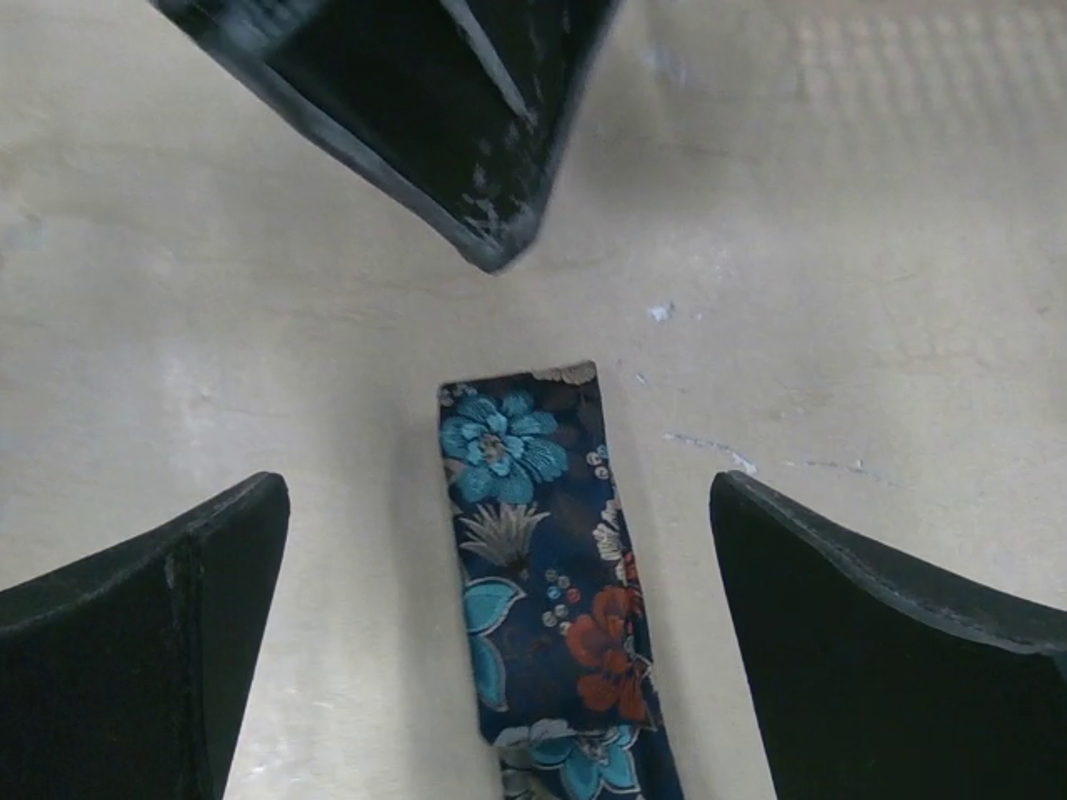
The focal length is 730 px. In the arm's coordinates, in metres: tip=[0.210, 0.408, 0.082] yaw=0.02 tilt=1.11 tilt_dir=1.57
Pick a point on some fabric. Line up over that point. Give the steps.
Fabric: pixel (552, 599)
Spot straight below the gripper: (494, 494)
Offset right in the picture ≈ 0.013 m
Offset up in the picture ≈ -0.023 m
Picture right, in the arm's axes = (cos(yaw), sin(yaw)) = (cos(0.02), sin(0.02)) = (1.000, 0.020)
Picture up, in the arm's axes = (-sin(yaw), cos(yaw)) = (-0.020, 1.000)
Move = offset right · picture right + offset up · picture up = 0.013 · (1.000, 0.020) + (-0.023) · (-0.020, 1.000) = (0.013, -0.023) m
Goal = tip + move = (0.210, 0.408) + (0.013, -0.023) = (0.223, 0.385) m
Length of the move = √(0.013² + (-0.023)²) = 0.026 m
Lined up before moving (within 0.02 m)? 0.026 ≥ 0.02, so no
